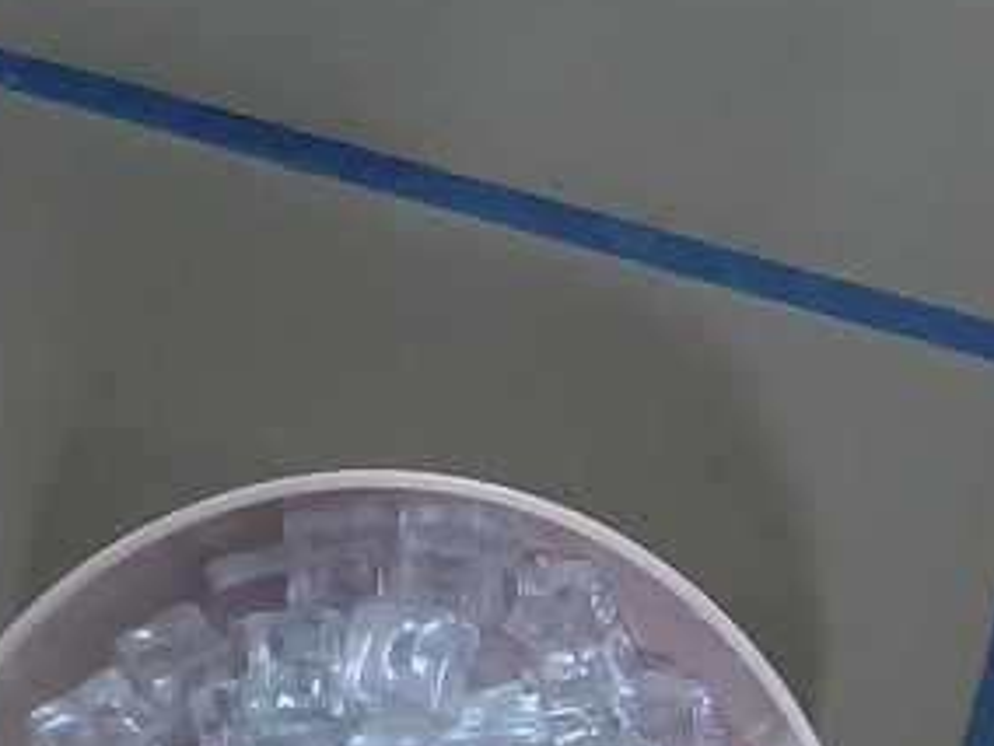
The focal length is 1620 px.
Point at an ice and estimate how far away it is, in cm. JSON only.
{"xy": [407, 653], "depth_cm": 35.7}
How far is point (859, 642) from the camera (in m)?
0.420
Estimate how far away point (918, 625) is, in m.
0.420
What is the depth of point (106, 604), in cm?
35.3
